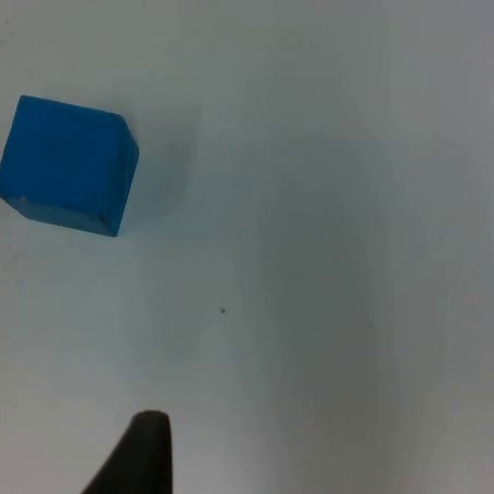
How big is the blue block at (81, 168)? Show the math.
True size ≈ 6.6 cm
Opposite edges: (5, 149), (131, 181)
Size in pixels = √((131 − 5)² + (181 − 149)²) = 130 px
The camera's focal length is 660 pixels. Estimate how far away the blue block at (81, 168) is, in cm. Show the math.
Depth = focal length × true size ÷ size in pixels = 660 × 6.6 ÷ 130 = 33.5 cm
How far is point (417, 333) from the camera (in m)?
0.330
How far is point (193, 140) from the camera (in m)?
0.356
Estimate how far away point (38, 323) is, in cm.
34.4
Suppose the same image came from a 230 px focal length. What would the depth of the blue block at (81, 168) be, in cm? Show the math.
Depth = focal length × true size ÷ size in pixels = 230 × 6.6 ÷ 130 = 11.7 cm
